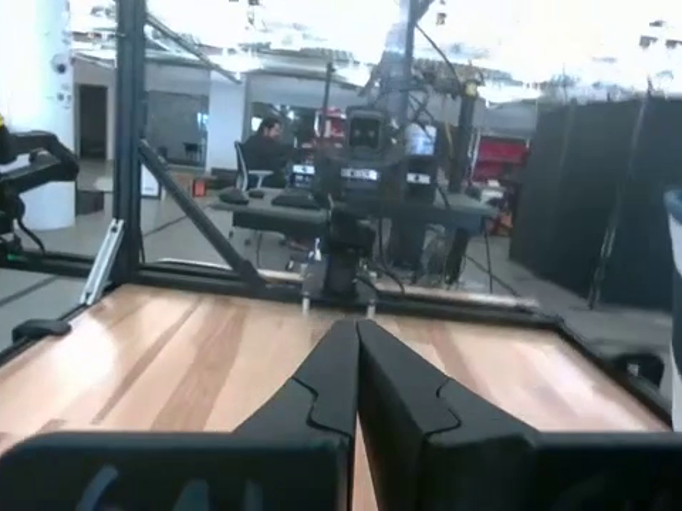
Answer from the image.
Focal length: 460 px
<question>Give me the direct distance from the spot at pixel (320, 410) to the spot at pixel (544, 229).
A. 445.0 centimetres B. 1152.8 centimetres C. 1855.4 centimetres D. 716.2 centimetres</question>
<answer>A</answer>
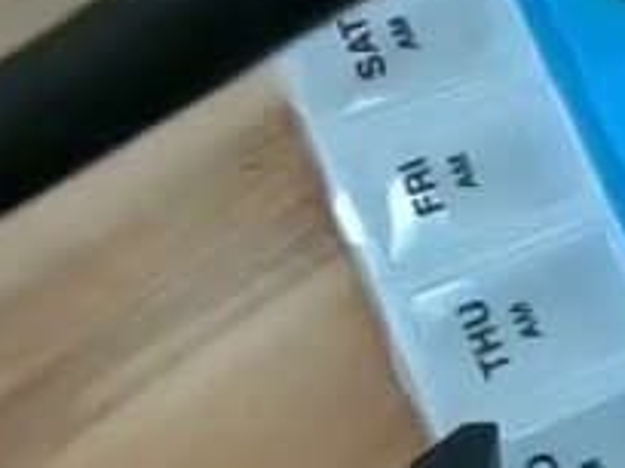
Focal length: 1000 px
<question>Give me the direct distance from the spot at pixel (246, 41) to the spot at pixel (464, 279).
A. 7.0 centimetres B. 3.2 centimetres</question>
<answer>A</answer>
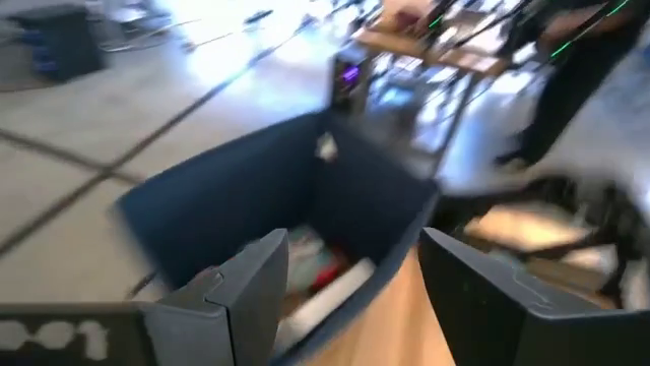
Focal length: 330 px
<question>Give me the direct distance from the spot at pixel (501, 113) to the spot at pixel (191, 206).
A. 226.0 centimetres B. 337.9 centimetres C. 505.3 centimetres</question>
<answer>B</answer>
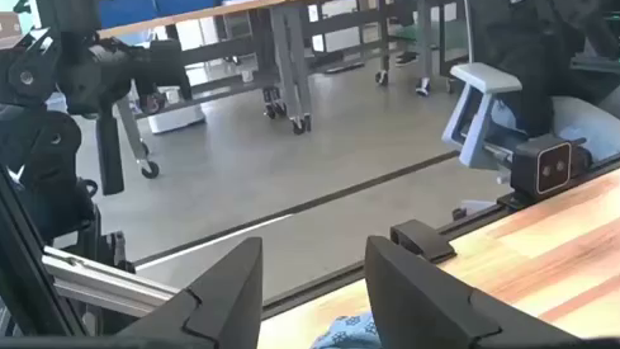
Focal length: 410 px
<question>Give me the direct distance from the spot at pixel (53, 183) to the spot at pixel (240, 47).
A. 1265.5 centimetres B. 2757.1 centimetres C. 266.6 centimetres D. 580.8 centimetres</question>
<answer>C</answer>
